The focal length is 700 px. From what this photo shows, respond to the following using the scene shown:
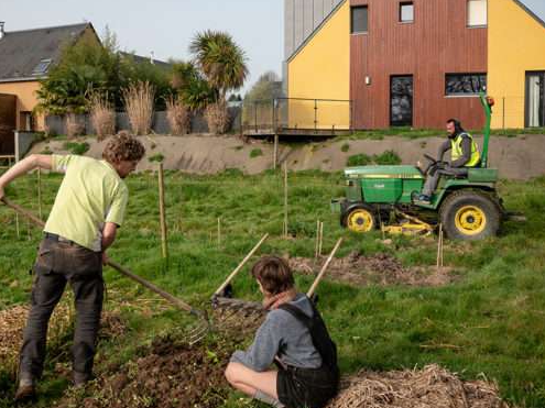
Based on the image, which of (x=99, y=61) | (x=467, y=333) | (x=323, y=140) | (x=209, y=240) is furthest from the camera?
(x=99, y=61)

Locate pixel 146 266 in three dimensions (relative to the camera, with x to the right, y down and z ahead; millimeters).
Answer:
(-1578, 789, 8663)

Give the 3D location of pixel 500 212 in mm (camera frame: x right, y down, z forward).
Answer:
(3564, 139, 11180)

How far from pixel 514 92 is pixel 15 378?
23.1 meters

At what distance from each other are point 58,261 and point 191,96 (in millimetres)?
23173

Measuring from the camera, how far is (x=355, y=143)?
72.5ft

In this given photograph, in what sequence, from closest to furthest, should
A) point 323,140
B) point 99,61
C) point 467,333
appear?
point 467,333, point 323,140, point 99,61

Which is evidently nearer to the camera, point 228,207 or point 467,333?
point 467,333

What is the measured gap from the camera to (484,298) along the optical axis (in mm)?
7247

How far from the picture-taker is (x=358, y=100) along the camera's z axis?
1044 inches

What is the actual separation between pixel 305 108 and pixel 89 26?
17.7 metres

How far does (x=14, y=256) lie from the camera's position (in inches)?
378

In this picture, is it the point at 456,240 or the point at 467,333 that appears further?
the point at 456,240

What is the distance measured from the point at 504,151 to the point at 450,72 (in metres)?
6.34

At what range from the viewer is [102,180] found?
4.86 m

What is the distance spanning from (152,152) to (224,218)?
1136cm

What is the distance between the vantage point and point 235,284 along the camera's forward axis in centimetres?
782

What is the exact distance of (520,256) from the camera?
29.9 feet

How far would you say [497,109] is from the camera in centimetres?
2543

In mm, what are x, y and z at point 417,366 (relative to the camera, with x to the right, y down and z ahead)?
(1071, 1206, 5232)

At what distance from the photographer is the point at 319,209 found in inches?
532

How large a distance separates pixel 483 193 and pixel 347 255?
3052mm
